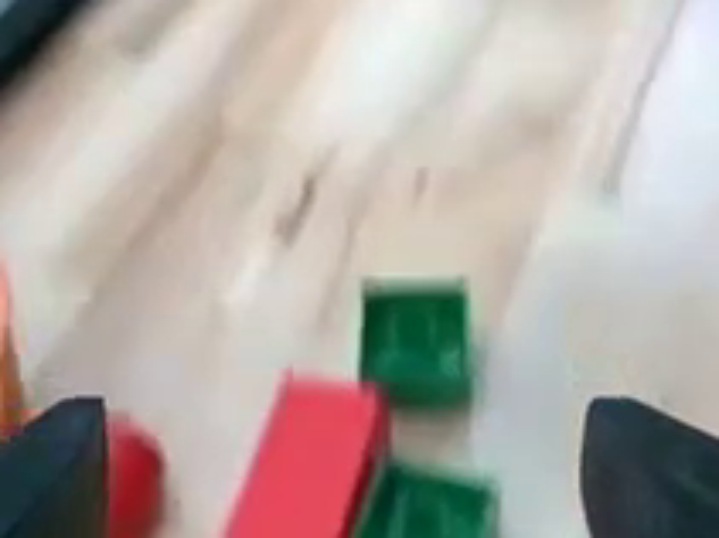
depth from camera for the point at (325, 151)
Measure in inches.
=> 16.3 inches
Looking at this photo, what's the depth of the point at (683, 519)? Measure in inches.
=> 3.5 inches
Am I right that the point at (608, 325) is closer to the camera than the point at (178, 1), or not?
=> Yes
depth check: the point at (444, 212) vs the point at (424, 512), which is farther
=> The point at (444, 212)
